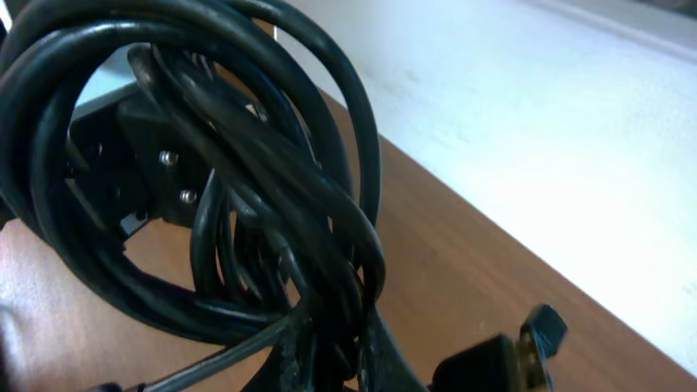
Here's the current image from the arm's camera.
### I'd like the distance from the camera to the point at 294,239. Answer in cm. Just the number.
9.8

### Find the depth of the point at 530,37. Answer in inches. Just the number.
20.0

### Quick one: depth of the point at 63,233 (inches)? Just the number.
4.3

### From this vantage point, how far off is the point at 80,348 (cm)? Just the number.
44.7

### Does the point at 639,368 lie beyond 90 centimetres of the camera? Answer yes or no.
No

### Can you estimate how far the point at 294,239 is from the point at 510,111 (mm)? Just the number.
577

